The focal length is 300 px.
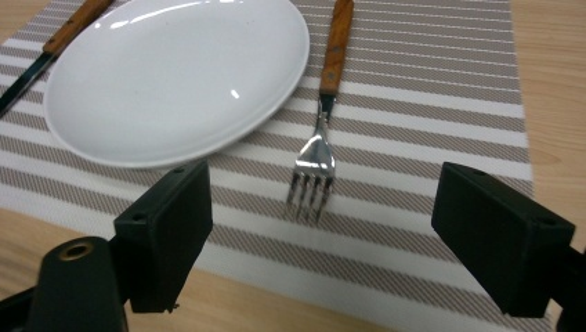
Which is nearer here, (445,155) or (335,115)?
(445,155)

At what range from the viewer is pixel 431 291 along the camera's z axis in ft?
0.469

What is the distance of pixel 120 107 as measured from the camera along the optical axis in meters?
0.224

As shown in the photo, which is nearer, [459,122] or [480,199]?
[480,199]

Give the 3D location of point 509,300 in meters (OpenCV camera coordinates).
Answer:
(0.051, 0.032, 0.070)

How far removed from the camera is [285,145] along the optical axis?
0.195 meters

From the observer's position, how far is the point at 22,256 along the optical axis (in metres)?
0.175

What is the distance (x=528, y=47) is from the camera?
8.57 inches

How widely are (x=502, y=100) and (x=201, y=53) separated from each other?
22.5 centimetres

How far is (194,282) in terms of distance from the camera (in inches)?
6.18

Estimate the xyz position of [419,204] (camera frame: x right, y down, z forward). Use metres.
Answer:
(0.070, 0.021, 0.166)

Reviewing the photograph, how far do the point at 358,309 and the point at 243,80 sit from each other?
0.556ft

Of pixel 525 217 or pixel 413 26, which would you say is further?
pixel 413 26

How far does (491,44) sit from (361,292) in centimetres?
20.5

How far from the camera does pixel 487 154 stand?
17.7 centimetres

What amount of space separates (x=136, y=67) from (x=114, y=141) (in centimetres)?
8.1

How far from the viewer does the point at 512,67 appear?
210 millimetres

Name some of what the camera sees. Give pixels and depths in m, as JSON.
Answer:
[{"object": "fork", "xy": [325, 104], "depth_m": 0.206}, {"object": "plate", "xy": [173, 76], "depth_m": 0.236}]
